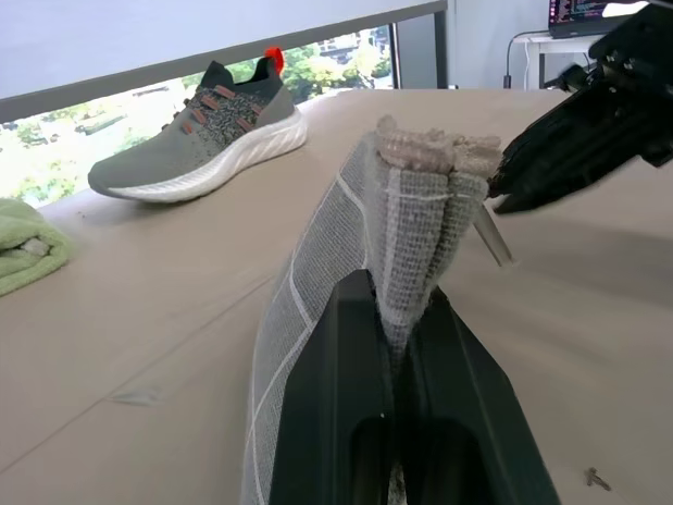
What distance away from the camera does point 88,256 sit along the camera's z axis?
0.348 metres

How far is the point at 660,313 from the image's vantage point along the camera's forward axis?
20.4 cm

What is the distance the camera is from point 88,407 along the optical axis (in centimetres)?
21.3

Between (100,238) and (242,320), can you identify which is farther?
(100,238)

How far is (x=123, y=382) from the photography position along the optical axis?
0.735 feet

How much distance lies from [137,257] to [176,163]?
99 millimetres

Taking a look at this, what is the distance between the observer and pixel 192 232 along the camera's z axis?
0.354m

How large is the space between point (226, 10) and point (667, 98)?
31.75 inches

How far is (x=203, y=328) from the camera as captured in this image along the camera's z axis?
250 millimetres

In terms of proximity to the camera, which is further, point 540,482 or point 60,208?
point 60,208

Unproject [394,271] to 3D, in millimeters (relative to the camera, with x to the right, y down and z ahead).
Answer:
(9, 3, 67)

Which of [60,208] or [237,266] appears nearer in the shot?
[237,266]

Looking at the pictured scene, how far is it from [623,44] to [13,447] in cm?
32.1

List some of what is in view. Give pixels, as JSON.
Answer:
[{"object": "fabric", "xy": [361, 238]}]

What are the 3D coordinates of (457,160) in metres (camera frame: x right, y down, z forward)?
(0.018, -0.014, 0.065)

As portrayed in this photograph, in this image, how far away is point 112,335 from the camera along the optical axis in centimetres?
25.7

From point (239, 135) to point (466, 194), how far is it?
1.278ft

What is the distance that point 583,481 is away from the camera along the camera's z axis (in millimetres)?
146
